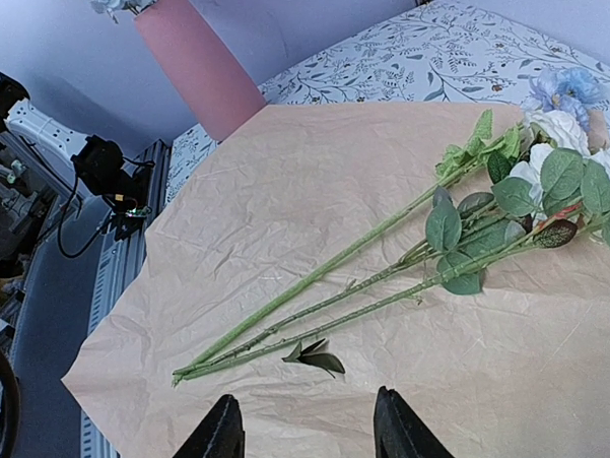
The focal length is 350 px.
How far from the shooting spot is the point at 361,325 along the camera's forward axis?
277 mm

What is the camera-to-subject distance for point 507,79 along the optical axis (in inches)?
14.98

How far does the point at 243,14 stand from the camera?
0.640 m

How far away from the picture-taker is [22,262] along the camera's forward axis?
1.195m

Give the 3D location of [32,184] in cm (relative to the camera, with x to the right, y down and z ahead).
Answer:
(-108.0, -18.0, 107.2)

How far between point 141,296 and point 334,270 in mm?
270

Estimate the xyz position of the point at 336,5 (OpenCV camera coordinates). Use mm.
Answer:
(71, -504, 668)

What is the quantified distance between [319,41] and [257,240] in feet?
1.843

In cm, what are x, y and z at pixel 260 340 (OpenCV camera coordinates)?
(-4.2, 10.6, 31.5)

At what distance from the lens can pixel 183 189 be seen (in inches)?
18.54

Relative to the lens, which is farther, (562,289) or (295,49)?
(295,49)

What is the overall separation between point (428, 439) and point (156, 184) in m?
0.662

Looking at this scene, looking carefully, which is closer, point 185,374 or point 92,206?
point 185,374

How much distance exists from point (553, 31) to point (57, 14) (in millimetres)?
935

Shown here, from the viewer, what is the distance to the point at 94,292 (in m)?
0.510

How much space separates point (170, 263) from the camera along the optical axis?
1.402ft

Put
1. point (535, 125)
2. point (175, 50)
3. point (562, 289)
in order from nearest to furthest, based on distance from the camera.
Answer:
1. point (562, 289)
2. point (535, 125)
3. point (175, 50)

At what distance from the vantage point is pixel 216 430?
7.1 cm

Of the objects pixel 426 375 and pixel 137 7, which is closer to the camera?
pixel 426 375

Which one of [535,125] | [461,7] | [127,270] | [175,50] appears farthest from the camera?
[461,7]

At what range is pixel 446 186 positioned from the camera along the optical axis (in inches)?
12.58

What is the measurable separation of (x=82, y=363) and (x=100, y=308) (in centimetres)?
12.3

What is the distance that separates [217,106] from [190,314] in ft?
1.103
